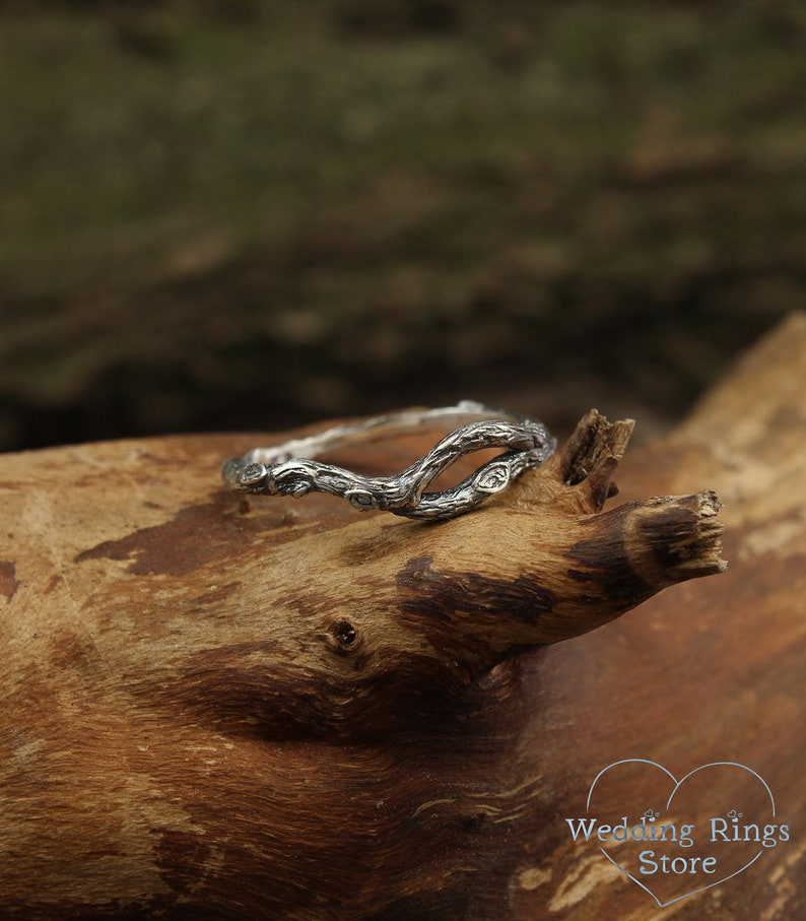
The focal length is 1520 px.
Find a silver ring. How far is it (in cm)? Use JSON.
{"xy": [413, 479], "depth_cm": 8.9}
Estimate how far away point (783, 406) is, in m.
0.127
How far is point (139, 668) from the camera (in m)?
0.088
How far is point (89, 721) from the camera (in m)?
0.087
